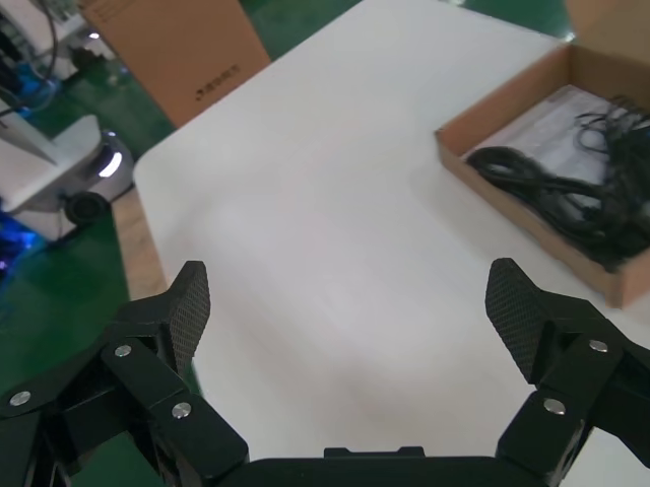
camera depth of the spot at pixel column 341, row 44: 30 inches
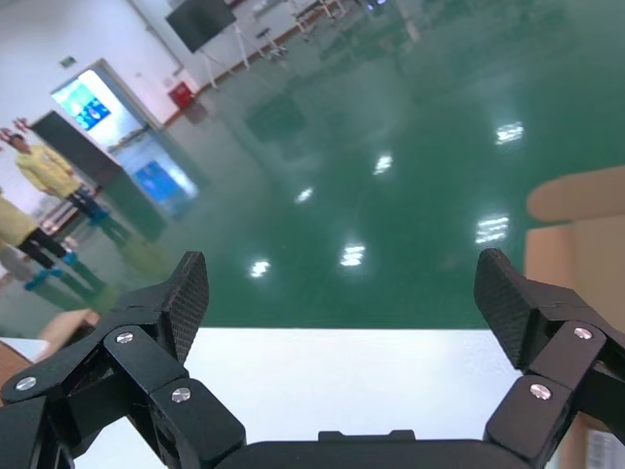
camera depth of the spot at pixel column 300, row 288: 91 inches
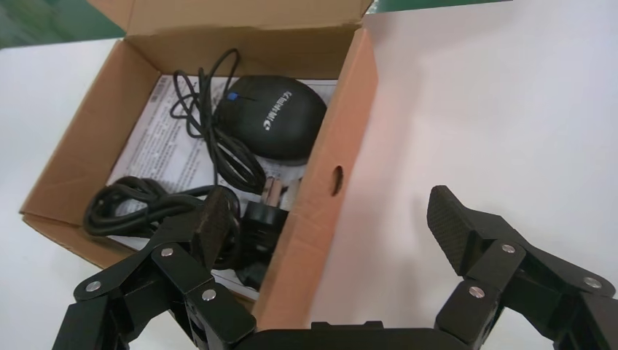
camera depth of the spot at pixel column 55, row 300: 11 inches
